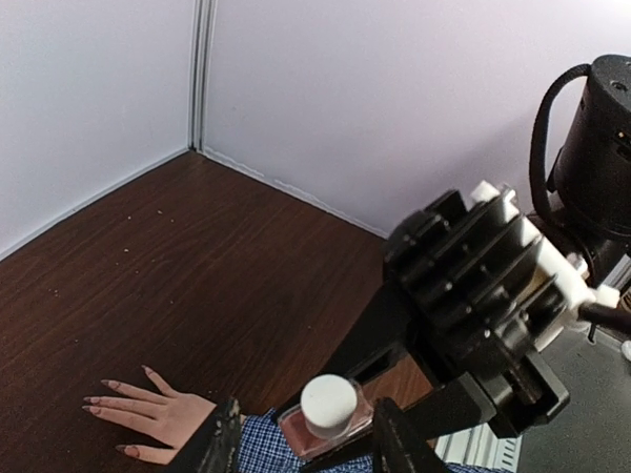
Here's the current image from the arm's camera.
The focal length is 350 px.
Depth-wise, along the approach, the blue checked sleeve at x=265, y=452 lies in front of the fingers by 0.118m.
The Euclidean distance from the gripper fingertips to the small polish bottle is 0.007m.
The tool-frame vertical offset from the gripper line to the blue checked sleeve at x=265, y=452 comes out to 0.228m down.
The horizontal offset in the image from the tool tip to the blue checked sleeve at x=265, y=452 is 0.039m to the left.
